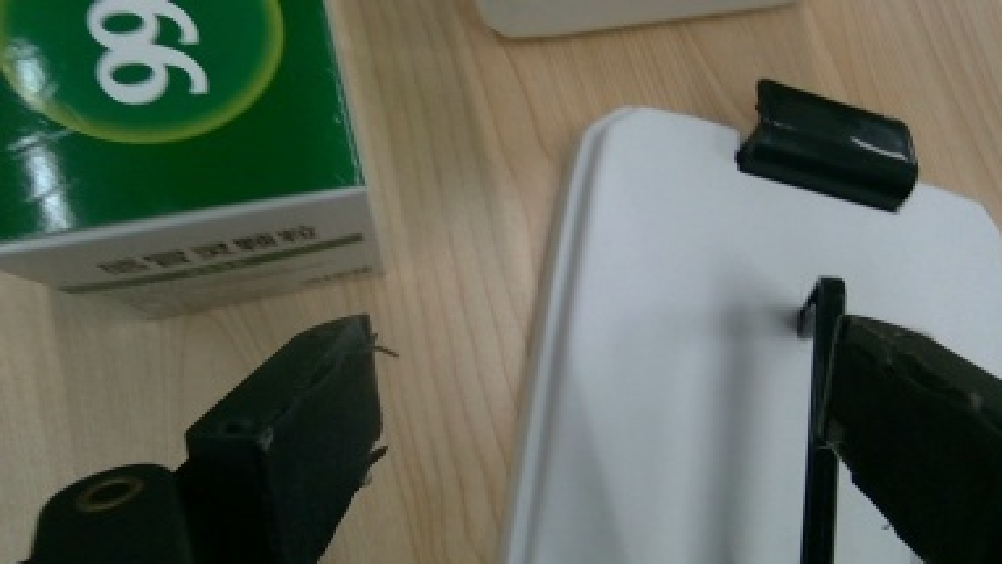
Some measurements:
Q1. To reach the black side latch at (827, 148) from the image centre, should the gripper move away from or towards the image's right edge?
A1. Towards.

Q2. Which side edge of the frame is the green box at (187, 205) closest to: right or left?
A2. Left.

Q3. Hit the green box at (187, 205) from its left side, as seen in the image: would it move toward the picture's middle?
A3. Yes.

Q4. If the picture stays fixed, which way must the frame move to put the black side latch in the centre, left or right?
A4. Right.

